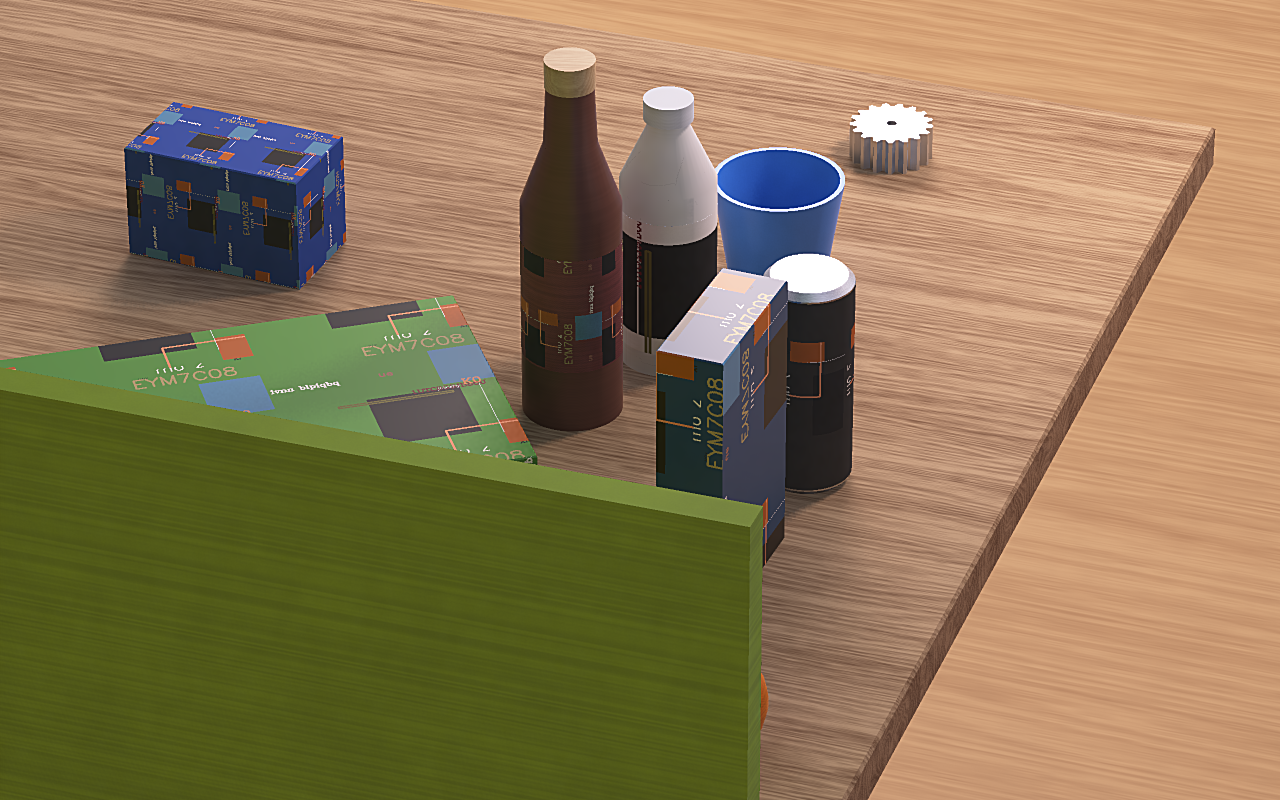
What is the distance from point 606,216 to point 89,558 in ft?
1.756

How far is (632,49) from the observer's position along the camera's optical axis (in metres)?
3.751

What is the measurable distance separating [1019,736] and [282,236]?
0.931m

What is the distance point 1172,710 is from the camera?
4196 mm

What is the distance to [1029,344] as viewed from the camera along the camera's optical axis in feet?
11.218

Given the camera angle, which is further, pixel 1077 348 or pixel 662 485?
pixel 1077 348

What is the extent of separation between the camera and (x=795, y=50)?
16.754 ft

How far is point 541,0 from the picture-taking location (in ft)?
17.036

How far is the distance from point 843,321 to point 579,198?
172 millimetres

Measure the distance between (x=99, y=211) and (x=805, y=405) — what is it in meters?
0.556

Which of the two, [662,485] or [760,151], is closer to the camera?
[662,485]

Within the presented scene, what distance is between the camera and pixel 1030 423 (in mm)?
3340

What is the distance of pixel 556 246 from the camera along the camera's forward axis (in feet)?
10.728

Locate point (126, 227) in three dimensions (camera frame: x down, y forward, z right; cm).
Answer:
(-10.8, 354.5, -32.2)

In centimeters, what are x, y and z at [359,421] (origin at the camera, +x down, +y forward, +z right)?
(1.2, 324.0, -16.1)

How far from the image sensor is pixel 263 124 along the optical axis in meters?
3.503

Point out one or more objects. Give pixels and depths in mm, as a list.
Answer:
- bottle (571,260): 3273 mm
